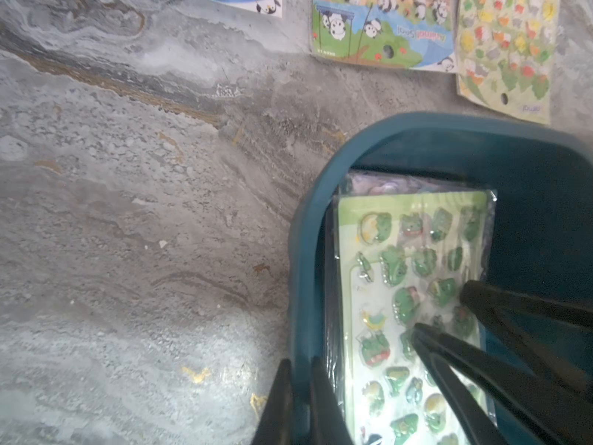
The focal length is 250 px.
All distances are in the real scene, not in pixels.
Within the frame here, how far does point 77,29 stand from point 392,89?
163mm

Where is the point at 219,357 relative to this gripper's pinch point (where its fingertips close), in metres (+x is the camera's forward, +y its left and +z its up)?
(0.040, 0.043, -0.016)

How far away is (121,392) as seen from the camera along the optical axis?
0.403 ft

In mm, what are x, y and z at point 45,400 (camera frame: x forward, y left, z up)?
(115, 115, -77)

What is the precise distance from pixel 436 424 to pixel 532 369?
5.9cm

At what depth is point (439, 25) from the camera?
0.159m

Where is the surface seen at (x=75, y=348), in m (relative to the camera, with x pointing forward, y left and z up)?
(0.117, 0.103, -0.055)

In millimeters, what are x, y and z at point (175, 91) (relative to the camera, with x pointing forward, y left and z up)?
(125, 60, 60)

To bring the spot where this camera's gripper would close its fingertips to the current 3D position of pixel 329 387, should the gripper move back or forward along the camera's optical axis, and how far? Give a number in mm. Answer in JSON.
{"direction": "back", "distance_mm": 18}

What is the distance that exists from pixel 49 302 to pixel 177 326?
0.181 feet

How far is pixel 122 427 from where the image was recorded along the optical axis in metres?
0.123

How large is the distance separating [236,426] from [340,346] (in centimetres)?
7.8

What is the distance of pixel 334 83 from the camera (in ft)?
0.478

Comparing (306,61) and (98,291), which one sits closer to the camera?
(98,291)

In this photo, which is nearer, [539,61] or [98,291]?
[98,291]

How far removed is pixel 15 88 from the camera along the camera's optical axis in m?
0.109

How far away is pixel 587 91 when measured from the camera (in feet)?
0.659

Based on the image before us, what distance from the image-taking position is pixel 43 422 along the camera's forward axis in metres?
0.115

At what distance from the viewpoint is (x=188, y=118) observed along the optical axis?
12.7 centimetres

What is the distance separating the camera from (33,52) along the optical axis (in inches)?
4.35

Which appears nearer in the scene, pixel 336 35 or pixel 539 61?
pixel 336 35

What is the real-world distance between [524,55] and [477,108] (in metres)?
0.059

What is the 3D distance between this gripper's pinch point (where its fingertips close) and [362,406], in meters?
0.051

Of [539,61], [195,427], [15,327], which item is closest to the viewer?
[15,327]

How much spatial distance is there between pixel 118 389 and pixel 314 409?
0.363 ft

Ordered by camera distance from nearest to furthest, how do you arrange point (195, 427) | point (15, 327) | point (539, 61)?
1. point (15, 327)
2. point (195, 427)
3. point (539, 61)

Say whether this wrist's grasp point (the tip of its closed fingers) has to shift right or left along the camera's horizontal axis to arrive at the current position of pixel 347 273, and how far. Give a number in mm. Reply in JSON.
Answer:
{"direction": "right", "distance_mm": 22}
